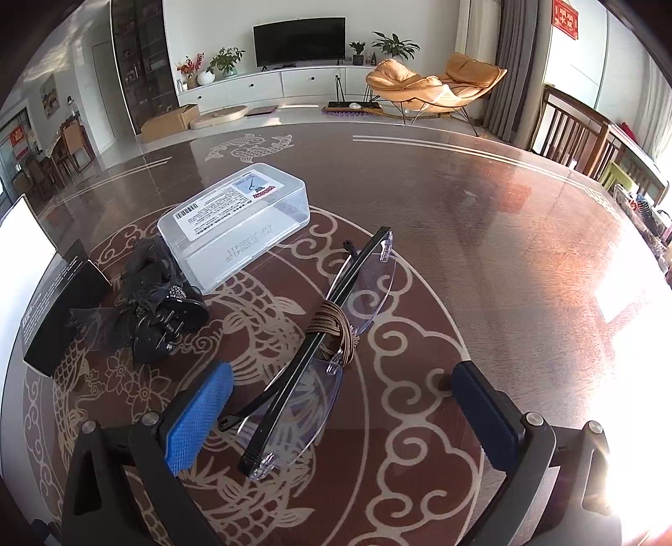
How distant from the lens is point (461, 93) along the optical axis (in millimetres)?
1190

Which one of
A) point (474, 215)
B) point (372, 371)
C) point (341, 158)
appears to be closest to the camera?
point (372, 371)

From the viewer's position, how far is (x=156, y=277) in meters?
0.111

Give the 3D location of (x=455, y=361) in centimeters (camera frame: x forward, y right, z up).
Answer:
(11.8, 5.8, -3.7)

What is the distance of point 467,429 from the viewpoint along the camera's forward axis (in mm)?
97

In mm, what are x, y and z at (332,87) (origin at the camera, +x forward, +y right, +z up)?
(1925, -74, 1921)

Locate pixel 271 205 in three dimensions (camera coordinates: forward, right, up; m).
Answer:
(0.140, -0.040, 0.048)

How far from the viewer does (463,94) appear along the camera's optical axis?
1.193 m

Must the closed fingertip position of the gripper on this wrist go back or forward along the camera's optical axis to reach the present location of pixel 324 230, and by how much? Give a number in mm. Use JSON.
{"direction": "forward", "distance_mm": 43}

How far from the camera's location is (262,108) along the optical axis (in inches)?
79.82

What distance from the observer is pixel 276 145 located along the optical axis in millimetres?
265

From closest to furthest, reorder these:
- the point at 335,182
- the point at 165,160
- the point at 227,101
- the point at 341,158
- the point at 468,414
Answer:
the point at 468,414, the point at 335,182, the point at 341,158, the point at 165,160, the point at 227,101

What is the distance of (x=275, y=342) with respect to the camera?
12.5 centimetres

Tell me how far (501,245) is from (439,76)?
211.1cm

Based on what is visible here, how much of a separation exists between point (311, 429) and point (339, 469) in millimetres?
22

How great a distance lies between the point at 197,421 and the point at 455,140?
389 millimetres

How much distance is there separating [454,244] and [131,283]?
0.204 metres

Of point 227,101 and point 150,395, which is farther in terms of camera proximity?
point 227,101

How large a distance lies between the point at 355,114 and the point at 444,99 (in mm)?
836

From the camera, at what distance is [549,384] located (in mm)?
104

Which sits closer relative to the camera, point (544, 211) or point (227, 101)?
point (544, 211)

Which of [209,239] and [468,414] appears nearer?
[468,414]

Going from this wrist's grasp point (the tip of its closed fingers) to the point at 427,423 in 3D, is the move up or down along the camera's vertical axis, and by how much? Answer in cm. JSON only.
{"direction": "down", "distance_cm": 2.4}

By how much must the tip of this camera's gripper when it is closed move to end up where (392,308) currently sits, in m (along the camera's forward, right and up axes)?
(0.007, 0.027, 0.026)

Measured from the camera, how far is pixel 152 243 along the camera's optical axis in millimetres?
133

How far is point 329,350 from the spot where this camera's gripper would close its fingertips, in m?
0.023

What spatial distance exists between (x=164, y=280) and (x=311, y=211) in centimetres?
11.5
